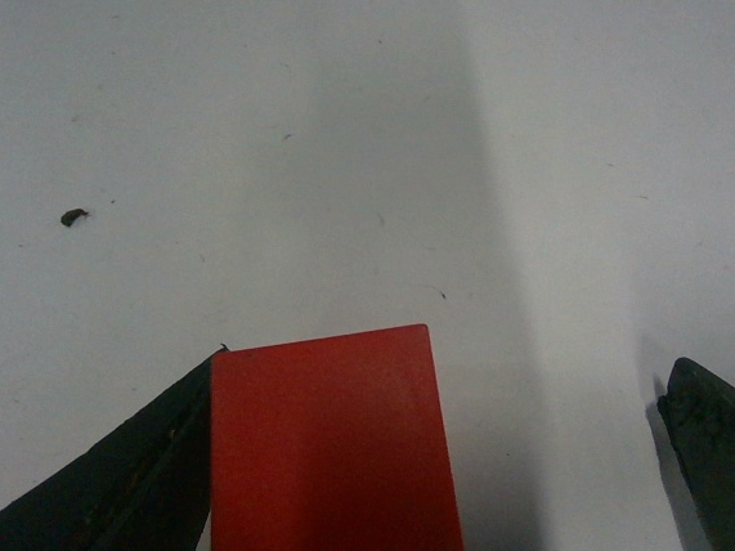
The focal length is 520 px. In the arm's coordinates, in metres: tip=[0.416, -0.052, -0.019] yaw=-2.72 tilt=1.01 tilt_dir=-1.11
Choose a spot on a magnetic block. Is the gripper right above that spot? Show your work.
Magnetic block: pixel (326, 442)
Spot straight below the gripper: (451, 380)
Gap right in the image ≈ -0.019 m
Gap up in the image ≈ -0.017 m
Image right, in the arm's axes = (cos(yaw), sin(yaw)) = (cos(-2.72), sin(-2.72)) = (-0.912, -0.409)
Image up, in the arm's axes = (-sin(yaw), cos(yaw)) = (0.409, -0.912)
Move = gap right × image right + gap up × image up = -0.019 × (-0.912, -0.409) + (-0.017) × (0.409, -0.912) = (0.010, 0.023) m
Goal = tip + move = (0.416, -0.052) + (0.010, 0.023) = (0.426, -0.029) m
Distance to move = √(0.010² + 0.023²) = 0.025 m
Lined up (within 0.02 m)? 0.025 ≥ 0.02, so no
